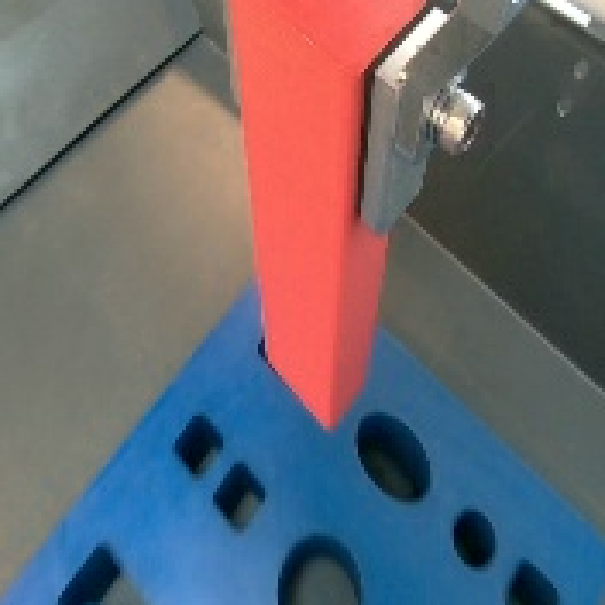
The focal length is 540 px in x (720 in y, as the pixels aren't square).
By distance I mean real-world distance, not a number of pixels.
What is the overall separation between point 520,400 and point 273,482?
0.578 ft

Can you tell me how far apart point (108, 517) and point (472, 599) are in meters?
0.191

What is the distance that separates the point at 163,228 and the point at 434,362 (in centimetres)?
22.1

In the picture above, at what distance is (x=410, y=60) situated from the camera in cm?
10.6

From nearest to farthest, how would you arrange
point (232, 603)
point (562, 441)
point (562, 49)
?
point (232, 603)
point (562, 49)
point (562, 441)

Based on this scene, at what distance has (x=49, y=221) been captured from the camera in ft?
1.406

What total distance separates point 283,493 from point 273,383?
4.8 cm

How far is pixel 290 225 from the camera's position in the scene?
6.21 inches

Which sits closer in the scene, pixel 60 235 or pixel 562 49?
pixel 562 49

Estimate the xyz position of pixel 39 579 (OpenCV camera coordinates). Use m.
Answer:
(-0.136, 0.107, 0.282)

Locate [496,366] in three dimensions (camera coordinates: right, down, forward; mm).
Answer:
(133, 32, 373)

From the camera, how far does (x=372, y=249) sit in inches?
6.30

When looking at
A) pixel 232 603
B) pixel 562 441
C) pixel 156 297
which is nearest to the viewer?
pixel 232 603

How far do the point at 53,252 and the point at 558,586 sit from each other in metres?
0.379

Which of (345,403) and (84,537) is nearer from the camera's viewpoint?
(345,403)

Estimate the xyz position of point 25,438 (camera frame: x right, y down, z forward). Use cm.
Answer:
(-18.6, 6.8, 36.2)

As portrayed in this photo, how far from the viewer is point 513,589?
0.304 meters

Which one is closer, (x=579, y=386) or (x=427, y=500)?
(x=427, y=500)

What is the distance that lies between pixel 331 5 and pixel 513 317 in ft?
1.031

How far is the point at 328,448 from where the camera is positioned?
304mm

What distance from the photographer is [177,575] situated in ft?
0.922

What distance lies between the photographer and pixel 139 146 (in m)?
0.457

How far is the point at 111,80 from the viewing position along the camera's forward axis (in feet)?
1.541
